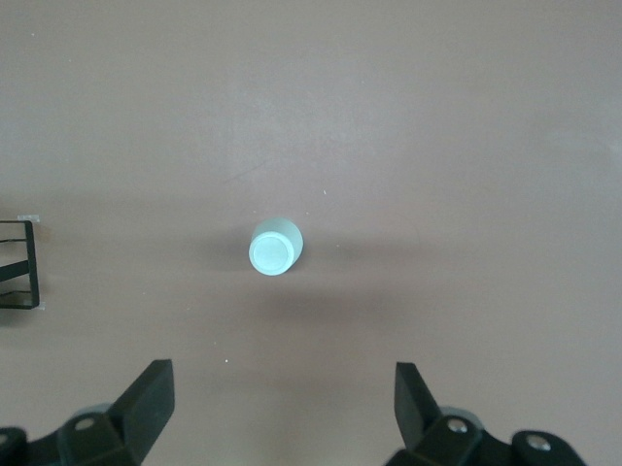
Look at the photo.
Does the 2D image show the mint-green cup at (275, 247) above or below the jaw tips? above
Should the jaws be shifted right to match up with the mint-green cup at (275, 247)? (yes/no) no
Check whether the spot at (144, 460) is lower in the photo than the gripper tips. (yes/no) yes
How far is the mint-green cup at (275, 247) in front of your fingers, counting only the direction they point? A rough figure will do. 31 cm
